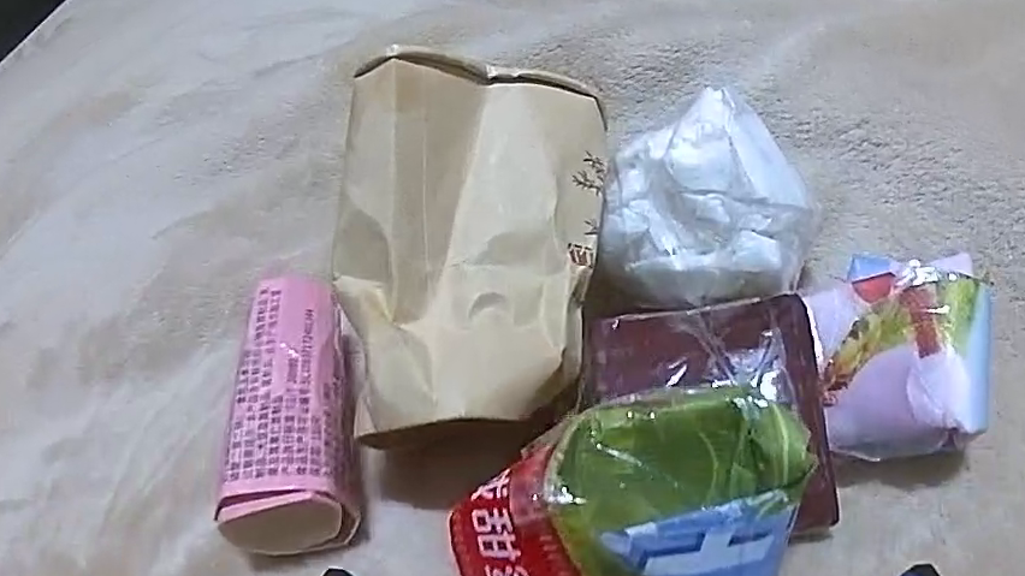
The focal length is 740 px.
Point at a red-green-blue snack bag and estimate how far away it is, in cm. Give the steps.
Location: (644, 538)
Opposite edges: (453, 548), (800, 495)
Apparent size = √((800 − 453)² + (548 − 495)²) = 351 px
Real size ≈ 6.5 cm
Depth = focal length × real size / apparent size = 740 × 6.5 / 351 = 13.7 cm
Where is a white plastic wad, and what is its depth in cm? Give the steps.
Location: (709, 215)
Opposite edges: (605, 283), (789, 162)
Apparent size = √((789 − 605)² + (283 − 162)²) = 220 px
Real size ≈ 5.3 cm
Depth = focal length × real size / apparent size = 740 × 5.3 / 220 = 17.8 cm
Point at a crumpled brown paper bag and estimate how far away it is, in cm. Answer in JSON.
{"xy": [462, 261], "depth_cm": 15.2}
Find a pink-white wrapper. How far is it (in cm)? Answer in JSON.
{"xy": [908, 358], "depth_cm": 15.5}
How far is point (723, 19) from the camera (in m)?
0.24
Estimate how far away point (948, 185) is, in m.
0.19
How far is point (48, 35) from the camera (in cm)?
37.9
